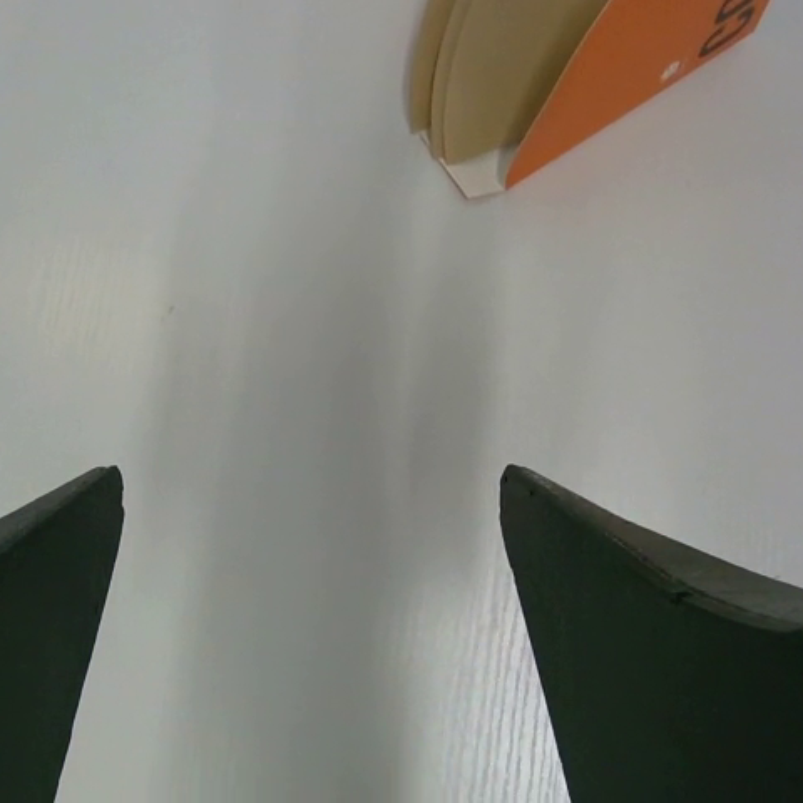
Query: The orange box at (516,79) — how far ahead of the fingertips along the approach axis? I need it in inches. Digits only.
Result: 7.9
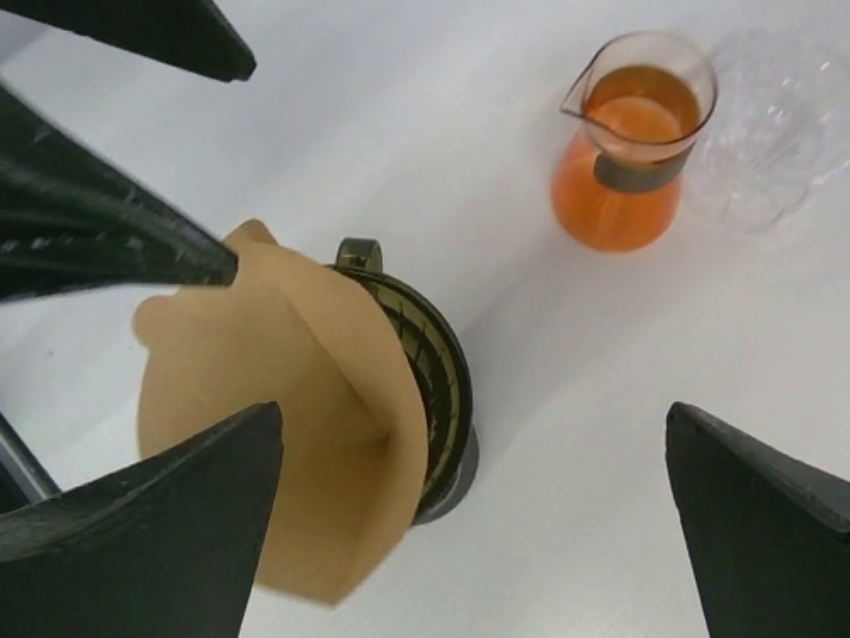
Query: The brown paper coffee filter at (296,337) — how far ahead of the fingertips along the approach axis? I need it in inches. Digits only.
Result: 3.0
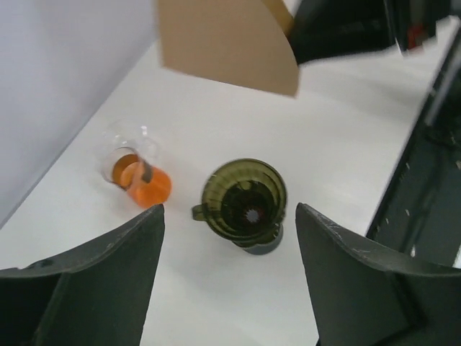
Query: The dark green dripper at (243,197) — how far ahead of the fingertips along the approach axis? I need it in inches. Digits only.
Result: 5.8
